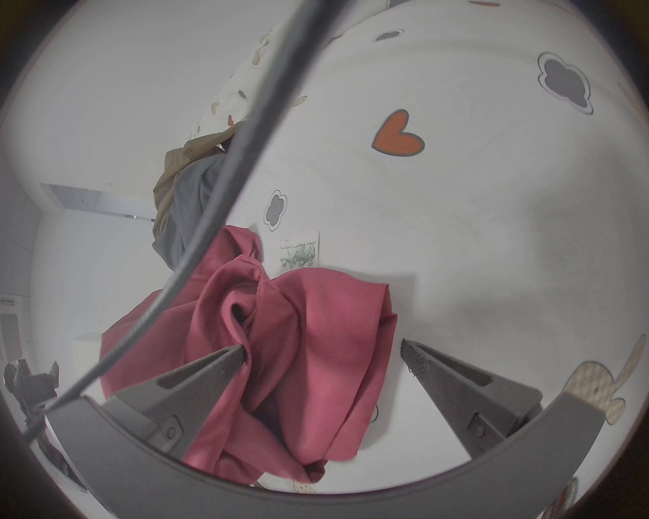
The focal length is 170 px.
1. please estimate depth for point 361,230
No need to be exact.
0.11 meters
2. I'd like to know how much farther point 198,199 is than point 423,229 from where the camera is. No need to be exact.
0.19 meters
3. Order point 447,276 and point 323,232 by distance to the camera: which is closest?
Point 447,276
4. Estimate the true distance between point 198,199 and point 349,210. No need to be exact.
0.31 meters
